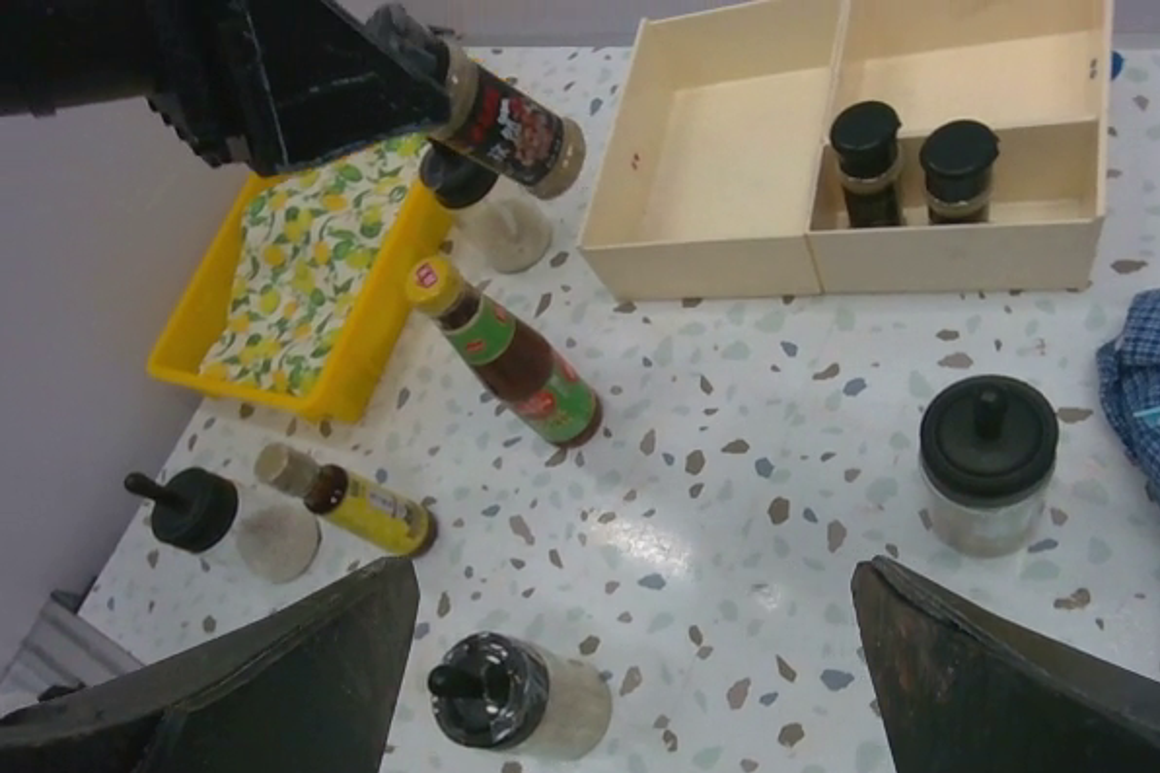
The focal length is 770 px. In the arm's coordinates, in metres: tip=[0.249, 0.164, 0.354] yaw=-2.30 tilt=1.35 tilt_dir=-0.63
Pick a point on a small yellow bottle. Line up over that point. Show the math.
Small yellow bottle: at (357, 505)
Spot straight below the gripper: (866, 752)
Offset right in the picture ~ -0.307 m
Offset up in the picture ~ 0.163 m
Picture right, in the arm's axes = (cos(yaw), sin(yaw)) = (cos(-2.30), sin(-2.30)) = (-0.666, -0.746)
Picture up, in the arm's axes = (-sin(yaw), cos(yaw)) = (0.746, -0.666)
Move = offset right * picture right + offset up * picture up = -0.307 * (-0.666, -0.746) + 0.163 * (0.746, -0.666) = (0.326, 0.120) m
Goal = tip + move = (0.249, 0.164) + (0.326, 0.120) = (0.575, 0.284) m
Length of the move = sqrt(0.326**2 + 0.120**2) = 0.347 m
Lined up already (within 0.02 m)? 0.347 >= 0.02, so no
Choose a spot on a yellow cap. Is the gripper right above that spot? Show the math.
Yellow cap: at (435, 283)
Spot straight below the gripper: (866, 752)
Offset right in the picture ~ -0.178 m
Offset up in the picture ~ 0.235 m
Picture right, in the arm's axes = (cos(yaw), sin(yaw)) = (cos(-2.30), sin(-2.30)) = (-0.666, -0.746)
Picture up, in the arm's axes = (-sin(yaw), cos(yaw)) = (0.746, -0.666)
Move = offset right * picture right + offset up * picture up = -0.178 * (-0.666, -0.746) + 0.235 * (0.746, -0.666) = (0.294, -0.024) m
Goal = tip + move = (0.249, 0.164) + (0.294, -0.024) = (0.543, 0.140) m
Length of the move = sqrt(0.294**2 + (-0.024)**2) = 0.295 m
Lined up (within 0.02 m)? 0.295 >= 0.02, so no
